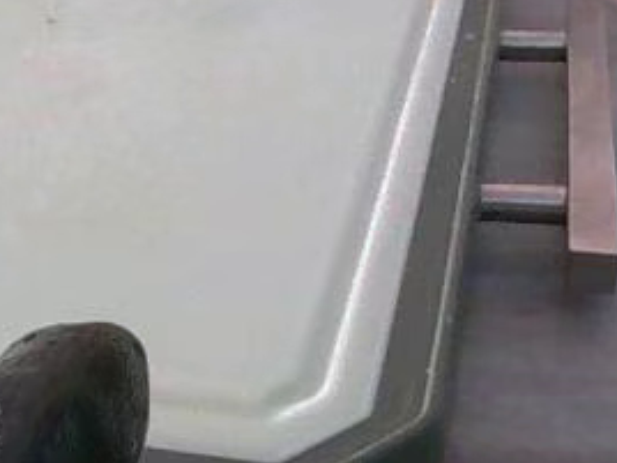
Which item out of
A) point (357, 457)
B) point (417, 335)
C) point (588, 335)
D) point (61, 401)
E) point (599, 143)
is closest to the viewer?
point (61, 401)

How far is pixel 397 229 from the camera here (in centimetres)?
18.6

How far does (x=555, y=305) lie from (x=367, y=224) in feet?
0.142

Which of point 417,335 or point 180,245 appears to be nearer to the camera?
point 417,335

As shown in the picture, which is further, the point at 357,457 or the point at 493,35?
the point at 493,35

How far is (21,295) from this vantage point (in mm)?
173

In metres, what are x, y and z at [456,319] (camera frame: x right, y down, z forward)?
(0.028, 0.017, 0.171)

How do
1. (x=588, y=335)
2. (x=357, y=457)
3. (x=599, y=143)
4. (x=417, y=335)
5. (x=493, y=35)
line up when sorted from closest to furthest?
(x=357, y=457) → (x=417, y=335) → (x=588, y=335) → (x=599, y=143) → (x=493, y=35)

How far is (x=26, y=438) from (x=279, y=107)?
0.541 ft

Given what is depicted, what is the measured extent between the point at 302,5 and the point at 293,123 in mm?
70

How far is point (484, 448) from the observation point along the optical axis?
0.529 feet

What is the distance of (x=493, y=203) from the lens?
0.208m

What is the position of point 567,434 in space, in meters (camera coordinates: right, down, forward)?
(0.047, 0.037, 0.163)

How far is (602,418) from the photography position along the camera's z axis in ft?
0.544

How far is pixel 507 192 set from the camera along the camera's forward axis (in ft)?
0.681

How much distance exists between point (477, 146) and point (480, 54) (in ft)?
0.154

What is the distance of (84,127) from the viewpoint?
22.5 centimetres

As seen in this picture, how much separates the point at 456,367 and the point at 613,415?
3.1 cm

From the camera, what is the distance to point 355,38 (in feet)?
0.855

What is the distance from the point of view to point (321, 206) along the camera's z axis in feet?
0.635

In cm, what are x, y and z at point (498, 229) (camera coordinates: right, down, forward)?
(4.4, 0.0, 21.5)

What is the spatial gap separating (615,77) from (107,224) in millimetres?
163
